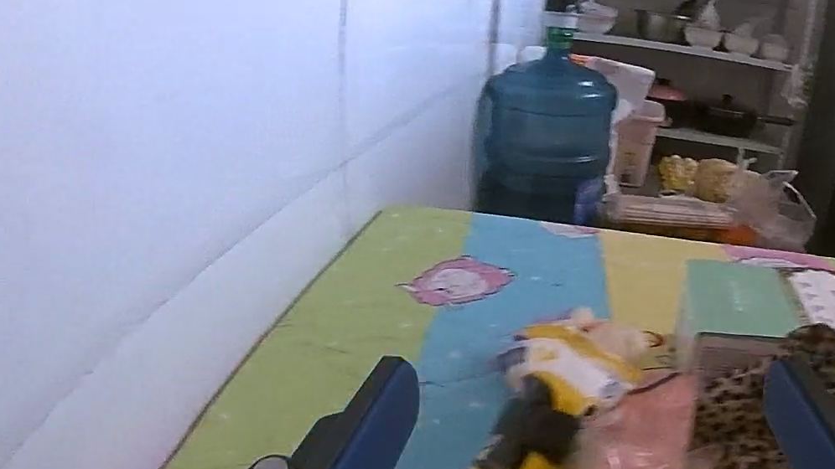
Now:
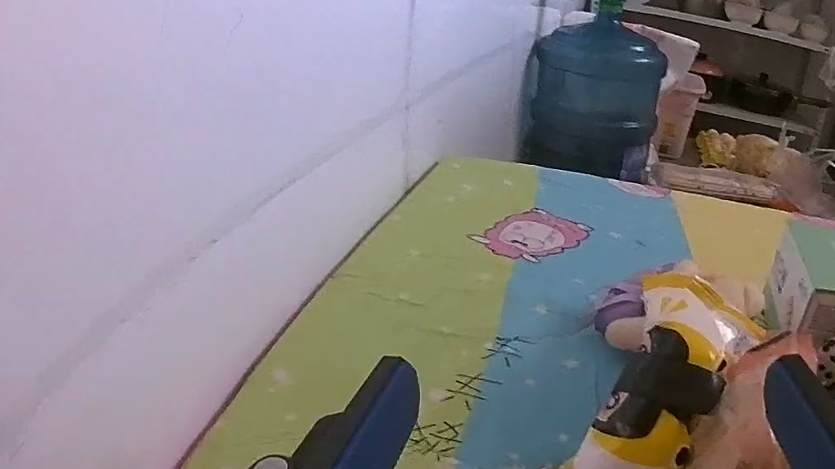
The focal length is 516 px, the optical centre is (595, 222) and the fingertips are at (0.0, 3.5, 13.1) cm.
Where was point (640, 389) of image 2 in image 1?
[512, 431]
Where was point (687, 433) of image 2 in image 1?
out of view
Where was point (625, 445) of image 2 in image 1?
out of view
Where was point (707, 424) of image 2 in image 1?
[576, 463]
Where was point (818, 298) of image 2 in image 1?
[704, 341]
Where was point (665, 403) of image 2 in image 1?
[533, 445]
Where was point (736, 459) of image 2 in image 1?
out of view
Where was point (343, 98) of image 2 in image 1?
[278, 163]
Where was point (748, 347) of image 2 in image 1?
[624, 392]
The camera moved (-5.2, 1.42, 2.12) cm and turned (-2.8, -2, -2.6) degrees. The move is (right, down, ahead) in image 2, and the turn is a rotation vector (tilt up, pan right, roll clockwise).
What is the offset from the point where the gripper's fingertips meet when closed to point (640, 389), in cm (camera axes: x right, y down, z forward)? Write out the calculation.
Same point in image 1: (512, 431)
Lens distortion: too large to triangulate
Estimated depth ≈ 20.0 cm
Right of the camera ≈ 1.8 cm
Down from the camera ≈ 6.7 cm
Offset = (right, down, depth) - fingertips = (1.8, 6.7, 20.0) - (0.0, 3.5, 13.1) = (1.8, 3.2, 6.9) cm
If I closed now, would that point be between the fingertips? no
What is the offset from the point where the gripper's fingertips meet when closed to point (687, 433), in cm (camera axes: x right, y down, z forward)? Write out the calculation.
Same point in image 1: out of view, so can't triangulate
Estimated depth ≈ 19.5 cm
Right of the camera ≈ 3.8 cm
Down from the camera ≈ 8.6 cm
Offset = (right, down, depth) - fingertips = (3.8, 8.6, 19.5) - (0.0, 3.5, 13.1) = (3.8, 5.1, 6.4) cm
If I closed now, would that point be between the fingertips? no
